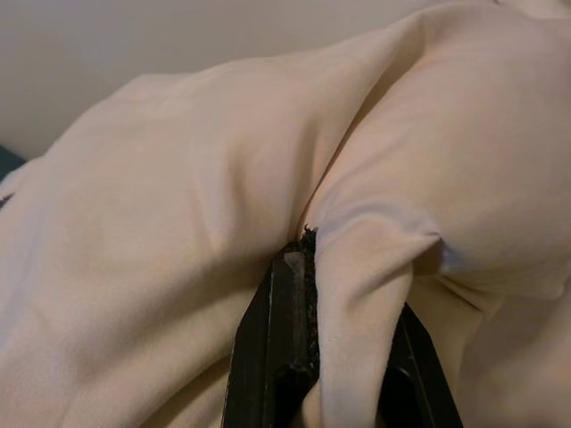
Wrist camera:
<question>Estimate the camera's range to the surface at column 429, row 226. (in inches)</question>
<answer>approx. 2.7 in</answer>
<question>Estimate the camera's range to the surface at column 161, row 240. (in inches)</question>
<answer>approx. 3.4 in</answer>
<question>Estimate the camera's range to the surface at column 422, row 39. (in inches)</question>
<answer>approx. 4.4 in</answer>
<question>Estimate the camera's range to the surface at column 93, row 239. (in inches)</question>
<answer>approx. 3.6 in</answer>
